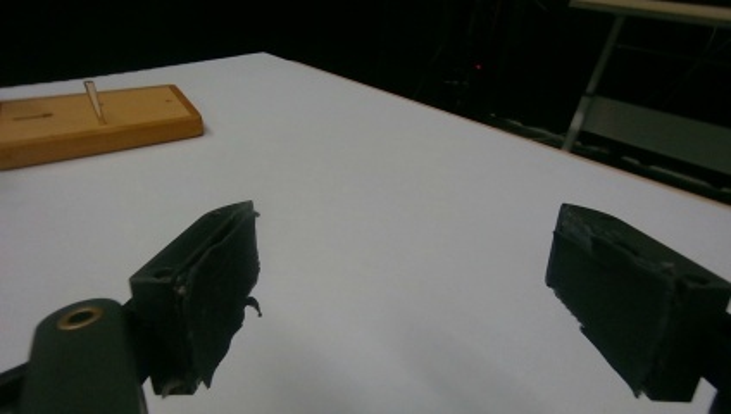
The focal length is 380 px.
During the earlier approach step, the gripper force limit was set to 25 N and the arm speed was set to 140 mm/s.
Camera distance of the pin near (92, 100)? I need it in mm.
Approx. 335 millimeters
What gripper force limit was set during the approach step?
The gripper force limit was set to 25 N.
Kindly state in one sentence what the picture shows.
The picture shows two dark gripper fingers over a white table, with a wooden board bearing an upright peg at the left.
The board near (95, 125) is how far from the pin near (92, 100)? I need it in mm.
Approx. 23 millimeters
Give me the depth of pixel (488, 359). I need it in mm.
Approx. 201 millimeters
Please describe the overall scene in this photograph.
A white tabletop fills most of the view, with a wooden board holding an upright peg near its left edge. Two dark, worn gripper fingers extend into the foreground from either side. The background is very dark, with part of another table or shelf visible at the upper right.
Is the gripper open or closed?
The gripper is open.
